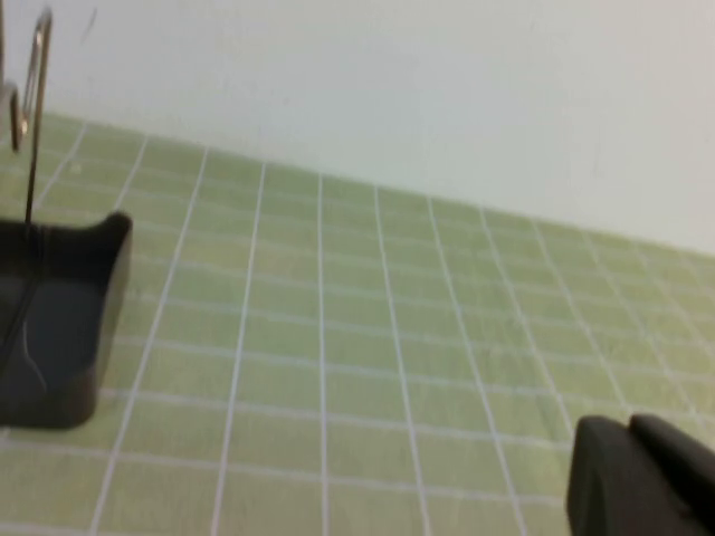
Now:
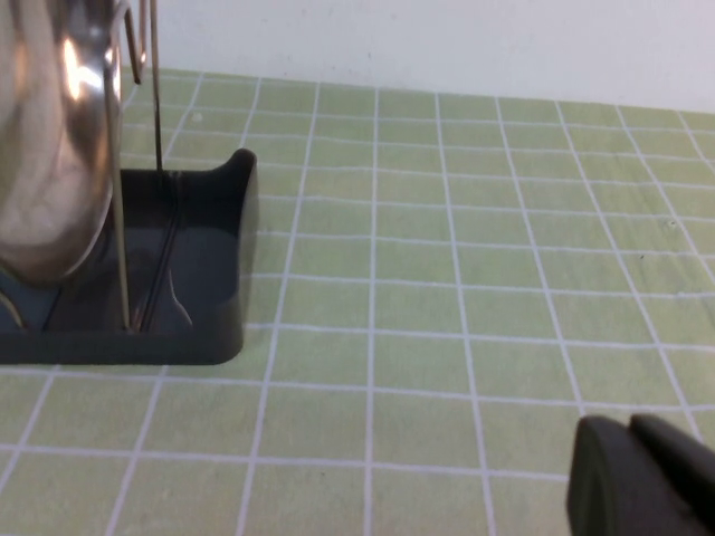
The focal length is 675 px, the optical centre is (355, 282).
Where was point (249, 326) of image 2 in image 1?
[104, 391]
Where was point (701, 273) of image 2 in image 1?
[537, 370]
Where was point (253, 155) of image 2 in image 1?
[129, 219]
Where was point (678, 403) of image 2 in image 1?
[507, 493]
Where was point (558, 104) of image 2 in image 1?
[430, 199]
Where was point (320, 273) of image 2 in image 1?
[186, 341]
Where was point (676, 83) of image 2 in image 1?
[532, 194]
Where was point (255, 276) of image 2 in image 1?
[117, 339]
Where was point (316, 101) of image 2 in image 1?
[203, 166]
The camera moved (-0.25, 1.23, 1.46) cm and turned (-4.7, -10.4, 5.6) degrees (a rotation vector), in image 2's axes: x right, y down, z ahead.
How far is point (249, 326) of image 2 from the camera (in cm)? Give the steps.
In image 1: (104, 391)
Lens distortion: small
Corrected for the turn = (104, 391) rotated by (4.7, 10.4, -5.6) degrees = (246, 348)
Parallax in y = 348 - 326 = 22 px
Pixels from centre = 348 - 282 = 66 px
Depth = (focal length × move down - pixels from centre × move ahead) / parallax = (675 × 1.23 - 66 × 1.46) / 22 = (830.25 - 96.36) / 22 = 733.89 / 22 = 33.4 cm
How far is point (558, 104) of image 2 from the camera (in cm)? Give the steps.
In image 1: (430, 199)
Lens distortion: small
Corrected for the turn = (430, 199) rotated by (4.7, 10.4, -5.6) degrees = (548, 124)
Parallax in y = 124 - 104 = 20 px
Pixels from centre = 124 - 282 = -158 px
Depth = (focal length × move down - pixels from centre × move ahead) / parallax = (675 × 1.23 - (-158) × 1.46) / 20 = (830.25 - (-230.68)) / 20 = 1060.93 / 20 = 53.0 cm
